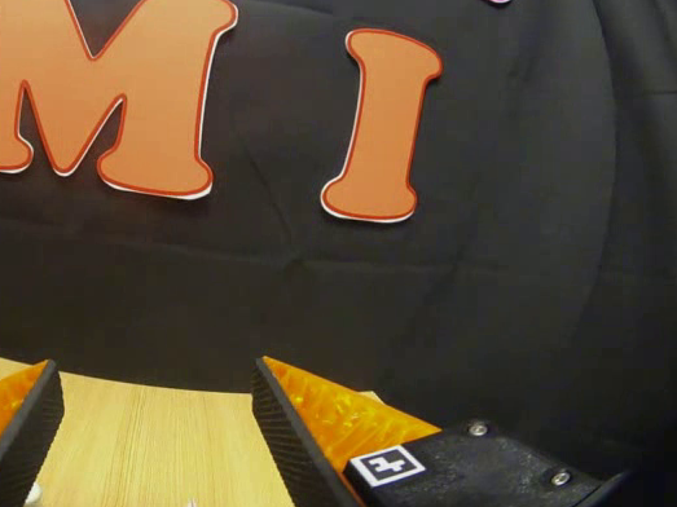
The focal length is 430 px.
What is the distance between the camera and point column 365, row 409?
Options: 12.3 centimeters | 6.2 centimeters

12.3 centimeters

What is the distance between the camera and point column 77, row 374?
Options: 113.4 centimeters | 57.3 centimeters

57.3 centimeters

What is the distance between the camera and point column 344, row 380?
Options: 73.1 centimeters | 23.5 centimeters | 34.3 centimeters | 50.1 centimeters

73.1 centimeters

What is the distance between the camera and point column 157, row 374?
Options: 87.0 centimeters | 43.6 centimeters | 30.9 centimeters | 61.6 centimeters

61.6 centimeters

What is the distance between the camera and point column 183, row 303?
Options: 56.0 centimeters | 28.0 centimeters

56.0 centimeters

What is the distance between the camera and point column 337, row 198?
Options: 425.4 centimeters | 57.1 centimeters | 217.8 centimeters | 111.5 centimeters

57.1 centimeters

